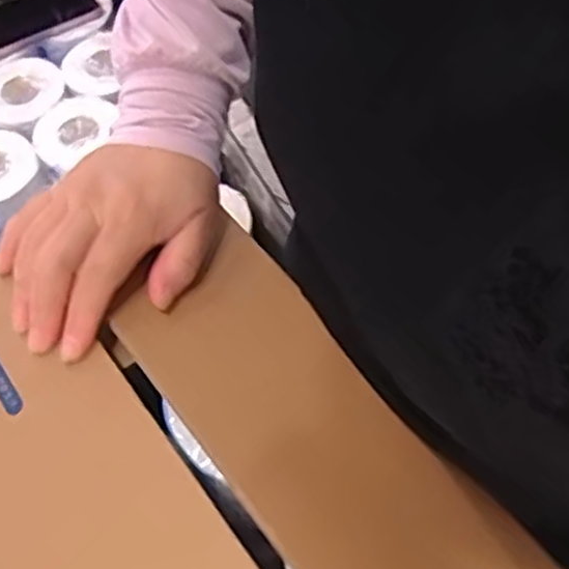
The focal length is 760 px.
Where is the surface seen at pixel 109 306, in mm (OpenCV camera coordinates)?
(-88, 11, 374)

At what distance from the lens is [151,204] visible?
0.382 m

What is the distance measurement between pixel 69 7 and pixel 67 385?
69.5cm

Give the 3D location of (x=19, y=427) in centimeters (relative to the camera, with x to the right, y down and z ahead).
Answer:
(-12.8, 6.9, 35.8)

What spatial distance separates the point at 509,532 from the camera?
1.135 feet

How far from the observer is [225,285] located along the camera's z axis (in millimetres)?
402

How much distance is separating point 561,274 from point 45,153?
667mm

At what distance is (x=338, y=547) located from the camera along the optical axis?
329mm

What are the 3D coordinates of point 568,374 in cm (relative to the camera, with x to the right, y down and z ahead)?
(7.5, 2.4, 21.5)

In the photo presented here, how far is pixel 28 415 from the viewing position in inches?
14.23

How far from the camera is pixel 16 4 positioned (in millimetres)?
911

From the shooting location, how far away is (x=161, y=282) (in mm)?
378

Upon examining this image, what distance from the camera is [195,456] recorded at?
1.201 ft

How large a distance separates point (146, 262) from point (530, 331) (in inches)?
8.52

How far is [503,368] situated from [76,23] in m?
0.813

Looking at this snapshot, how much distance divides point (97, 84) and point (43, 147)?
0.308 feet

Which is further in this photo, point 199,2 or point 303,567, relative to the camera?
point 199,2

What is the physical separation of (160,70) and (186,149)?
4.6cm

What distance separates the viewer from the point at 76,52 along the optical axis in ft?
2.843
